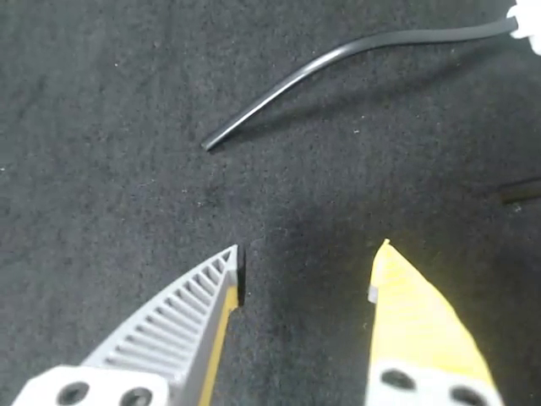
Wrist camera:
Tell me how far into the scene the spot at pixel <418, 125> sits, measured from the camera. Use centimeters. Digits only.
15.1
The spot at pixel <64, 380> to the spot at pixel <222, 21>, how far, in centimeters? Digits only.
13.9
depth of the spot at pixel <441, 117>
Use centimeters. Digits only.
15.1
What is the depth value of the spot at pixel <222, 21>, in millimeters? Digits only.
159
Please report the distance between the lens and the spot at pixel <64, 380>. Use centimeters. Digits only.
7.0
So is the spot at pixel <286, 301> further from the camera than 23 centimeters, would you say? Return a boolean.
false
